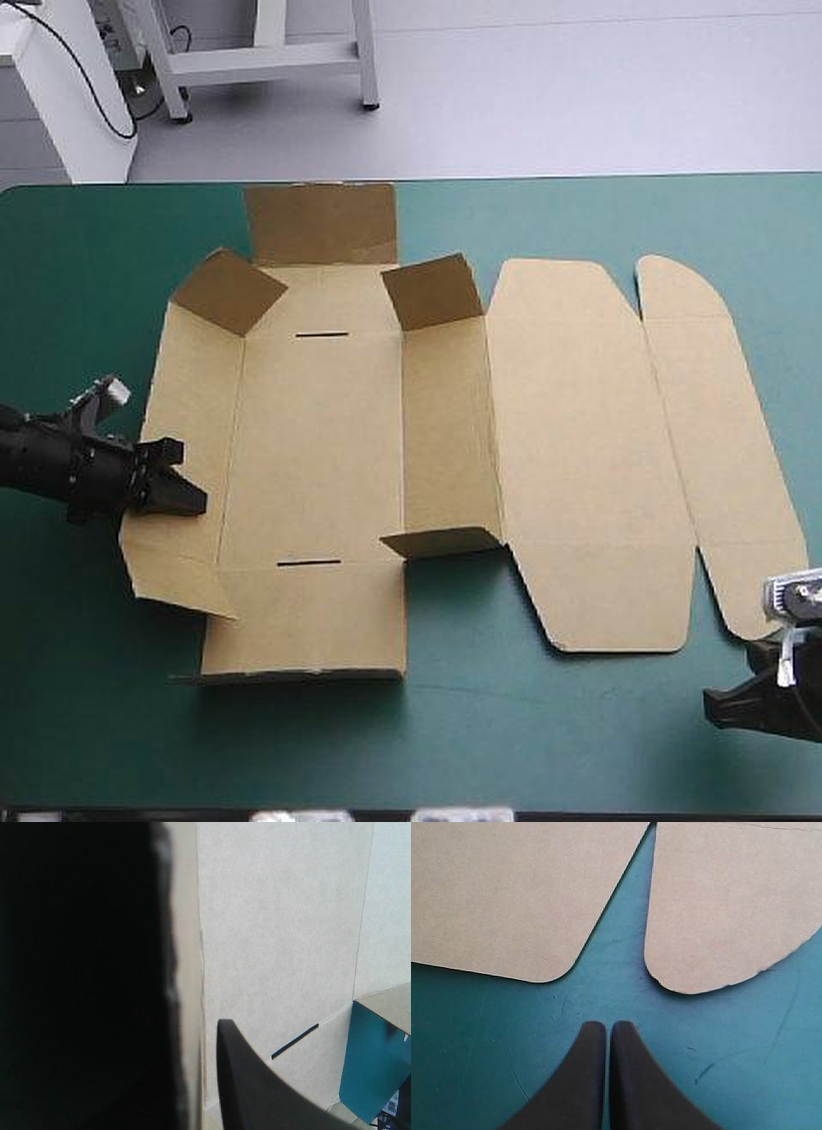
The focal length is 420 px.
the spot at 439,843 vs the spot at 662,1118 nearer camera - The spot at 662,1118.
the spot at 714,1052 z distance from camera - 6.9 inches.
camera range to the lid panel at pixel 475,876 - 7.6 inches.
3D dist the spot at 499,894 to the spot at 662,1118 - 5.7 inches.
